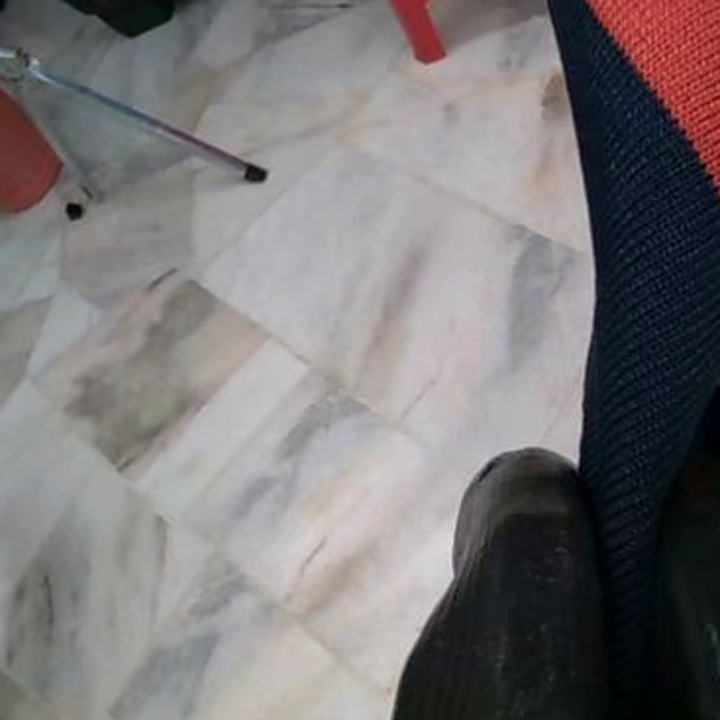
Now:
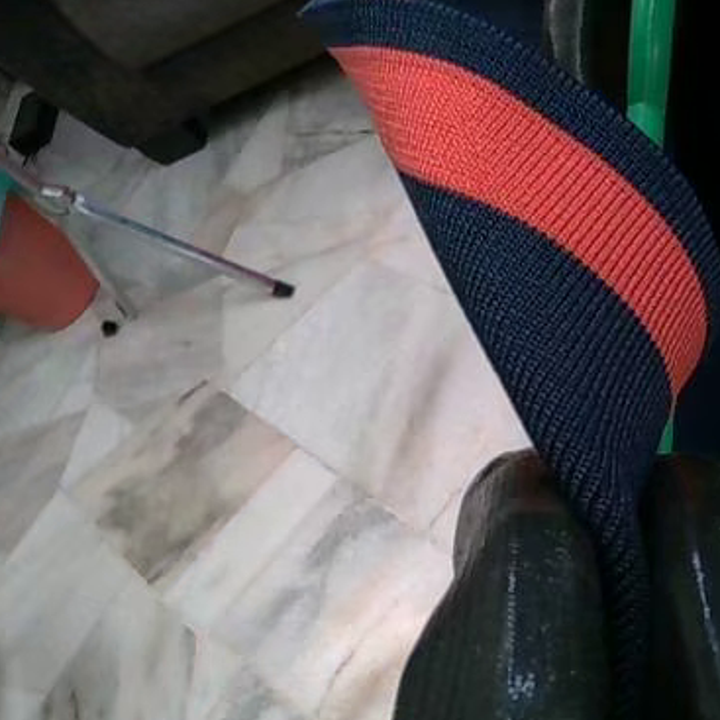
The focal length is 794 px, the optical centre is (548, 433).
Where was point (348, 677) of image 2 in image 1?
[318, 564]
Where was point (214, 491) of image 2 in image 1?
[185, 380]
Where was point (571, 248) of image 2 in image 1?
moved
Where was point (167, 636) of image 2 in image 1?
[138, 523]
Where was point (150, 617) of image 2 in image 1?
[120, 504]
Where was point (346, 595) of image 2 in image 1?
[317, 484]
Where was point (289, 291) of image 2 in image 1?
[262, 175]
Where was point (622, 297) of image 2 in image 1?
moved
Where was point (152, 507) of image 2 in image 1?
[121, 395]
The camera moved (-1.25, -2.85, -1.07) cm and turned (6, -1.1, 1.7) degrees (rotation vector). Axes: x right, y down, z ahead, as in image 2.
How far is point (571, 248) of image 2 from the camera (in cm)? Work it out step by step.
Same point in image 1: it moved, so can't triangulate
Depth by eye: about 7.3 cm
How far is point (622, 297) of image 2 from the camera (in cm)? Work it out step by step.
Same point in image 1: it moved, so can't triangulate
Depth by eye: about 7.4 cm
